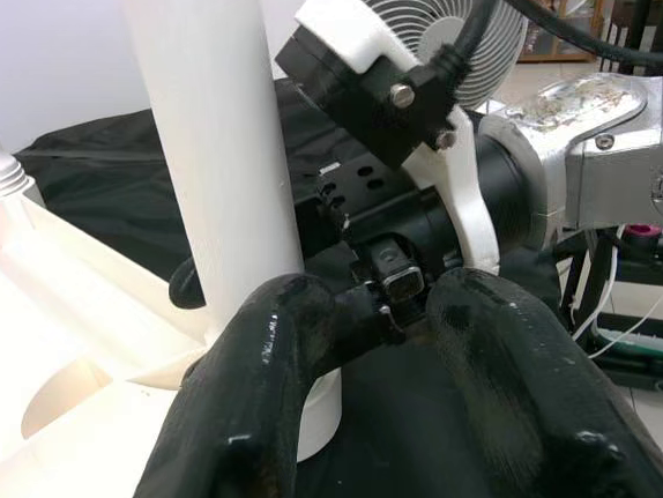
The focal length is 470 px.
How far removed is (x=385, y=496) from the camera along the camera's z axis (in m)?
0.21

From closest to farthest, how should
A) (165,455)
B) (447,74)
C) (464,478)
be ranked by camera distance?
(165,455) < (447,74) < (464,478)

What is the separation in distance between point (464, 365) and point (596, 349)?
1089mm

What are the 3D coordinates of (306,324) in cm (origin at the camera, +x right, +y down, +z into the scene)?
(-0.4, 1.4, 8.5)

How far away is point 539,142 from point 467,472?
14.7 cm

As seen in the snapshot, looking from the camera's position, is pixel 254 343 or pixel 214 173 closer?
pixel 254 343

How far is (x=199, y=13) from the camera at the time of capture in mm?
124

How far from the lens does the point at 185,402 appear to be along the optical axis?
6.2 centimetres

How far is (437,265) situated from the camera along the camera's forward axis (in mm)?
159

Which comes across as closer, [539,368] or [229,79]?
[539,368]

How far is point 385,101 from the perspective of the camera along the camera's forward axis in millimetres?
126

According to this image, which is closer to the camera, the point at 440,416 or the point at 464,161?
the point at 464,161

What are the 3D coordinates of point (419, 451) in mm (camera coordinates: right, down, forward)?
(43, 97, 223)

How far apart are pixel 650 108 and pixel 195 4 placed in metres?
0.15

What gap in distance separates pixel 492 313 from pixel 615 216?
0.438 ft

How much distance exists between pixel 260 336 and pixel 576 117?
152 millimetres

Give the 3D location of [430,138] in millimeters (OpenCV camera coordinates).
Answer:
(28, -32, 136)

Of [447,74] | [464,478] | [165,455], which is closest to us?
[165,455]

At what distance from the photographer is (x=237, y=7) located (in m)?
0.13

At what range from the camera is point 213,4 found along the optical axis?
0.408 ft

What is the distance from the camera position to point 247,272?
161 mm

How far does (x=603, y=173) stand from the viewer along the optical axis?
0.17 m

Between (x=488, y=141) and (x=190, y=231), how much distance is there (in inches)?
4.49
